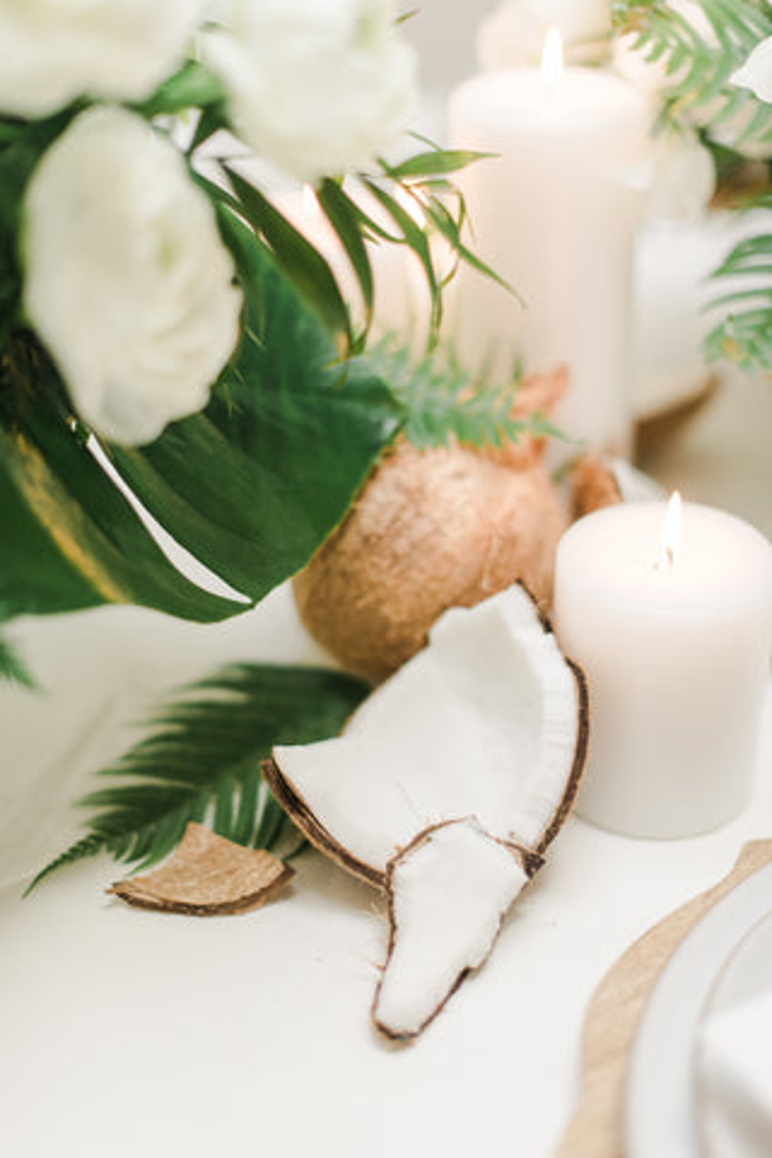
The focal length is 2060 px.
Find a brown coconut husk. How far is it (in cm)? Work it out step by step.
Location: (435, 544)
Opposite edges: (317, 638), (565, 382)
Size in pixels = √((565 − 317)² + (638 − 382)²) = 356 px
Real size ≈ 12.2 cm
Depth = focal length × real size ÷ size in pixels = 2060 × 12.2 ÷ 356 = 70.6 cm
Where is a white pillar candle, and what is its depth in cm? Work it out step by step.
Location: (556, 232)
Opposite edges: (541, 73), (575, 435)
Size in pixels = √((575 − 541)² + (435 − 73)²) = 364 px
Real size ≈ 13.6 cm
Depth = focal length × real size ÷ size in pixels = 2060 × 13.6 ÷ 364 = 77.0 cm
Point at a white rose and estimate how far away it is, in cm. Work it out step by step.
Location: (126, 276)
Opposite edges: (95, 109), (158, 433)
Size in pixels = √((158 − 95)² + (433 − 109)²) = 330 px
Real size ≈ 8.3 cm
Depth = focal length × real size ÷ size in pixels = 2060 × 8.3 ÷ 330 = 51.8 cm
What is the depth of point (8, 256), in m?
0.54
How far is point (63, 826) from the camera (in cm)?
67.7
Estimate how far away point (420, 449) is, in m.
0.70
